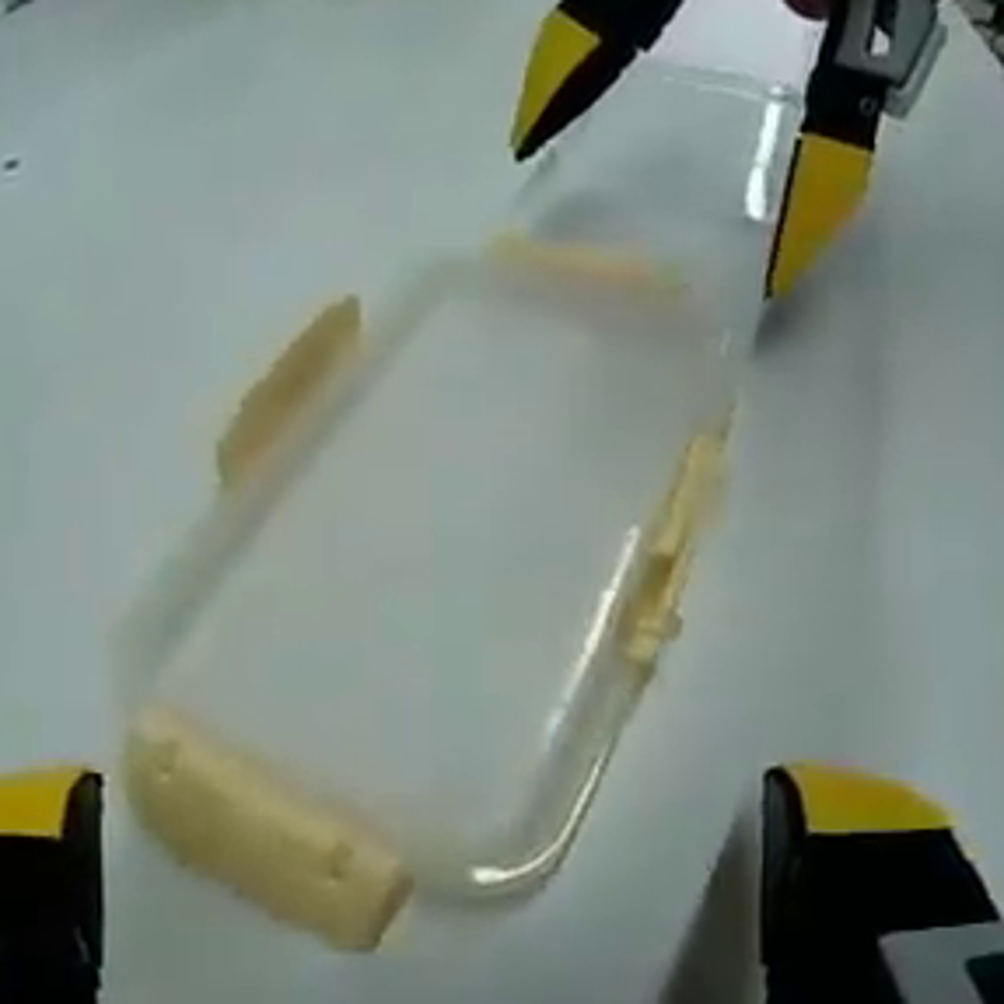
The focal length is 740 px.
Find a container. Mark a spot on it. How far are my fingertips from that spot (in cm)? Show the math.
Where the fingertips would meet: at (451, 716), depth ≈ 12.4 cm
Container: at (390, 666), depth ≈ 15.8 cm
Ahead = object depth - fingertip depth = 15.8 - 12.4 = 3.4 cm
Right of the fingertips ≈ -1.4 cm
Down from the fingertips ≈ 0.1 cm
Straight-line distance = sqrt(ahead^2 + right^2 + down^2) = sqrt(3.4^2 + (-1.4)^2 + 0.1^2) = 3.7 cm
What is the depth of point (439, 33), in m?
0.43
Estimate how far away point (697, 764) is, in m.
0.14
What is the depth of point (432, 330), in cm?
23.0
